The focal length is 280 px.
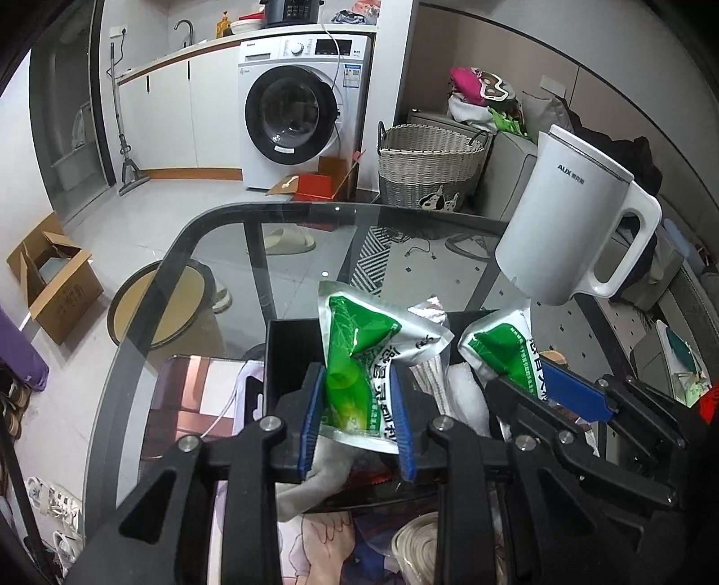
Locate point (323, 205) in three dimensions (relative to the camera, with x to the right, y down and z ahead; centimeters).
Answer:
(-5.7, -15.6, 44.1)

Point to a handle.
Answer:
(645, 250)

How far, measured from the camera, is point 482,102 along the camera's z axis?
99.3 centimetres

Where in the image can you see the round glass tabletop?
[252, 252]

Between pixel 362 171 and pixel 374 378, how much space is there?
129.5 cm

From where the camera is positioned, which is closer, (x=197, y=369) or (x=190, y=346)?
(x=197, y=369)

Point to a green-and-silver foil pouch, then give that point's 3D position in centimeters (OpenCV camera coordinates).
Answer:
[364,360], at (0.3, 2.7, 11.8)

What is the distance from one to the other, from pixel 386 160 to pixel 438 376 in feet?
3.11

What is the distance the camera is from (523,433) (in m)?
0.09

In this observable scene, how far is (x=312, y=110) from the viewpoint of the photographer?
1014mm

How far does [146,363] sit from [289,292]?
193 millimetres

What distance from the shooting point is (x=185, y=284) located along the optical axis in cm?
32.0

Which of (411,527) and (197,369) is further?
(197,369)

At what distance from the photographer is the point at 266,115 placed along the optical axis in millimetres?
1041

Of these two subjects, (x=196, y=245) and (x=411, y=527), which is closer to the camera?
(x=411, y=527)

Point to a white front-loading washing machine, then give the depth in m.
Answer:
(306,113), 1.041 m

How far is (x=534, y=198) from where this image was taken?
0.28 meters

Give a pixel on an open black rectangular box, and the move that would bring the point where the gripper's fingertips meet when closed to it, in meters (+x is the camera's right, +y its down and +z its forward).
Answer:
(288,347), offset (-0.047, -0.002, 0.052)

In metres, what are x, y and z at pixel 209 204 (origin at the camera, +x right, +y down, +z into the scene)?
(-0.792, -0.502, 1.261)

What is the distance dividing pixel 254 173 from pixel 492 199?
1206mm

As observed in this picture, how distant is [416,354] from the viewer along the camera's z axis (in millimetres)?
126

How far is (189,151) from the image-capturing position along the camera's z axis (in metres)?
1.32

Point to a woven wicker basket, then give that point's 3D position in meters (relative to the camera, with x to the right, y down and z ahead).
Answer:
[427, 167], at (0.252, -0.475, 0.894)
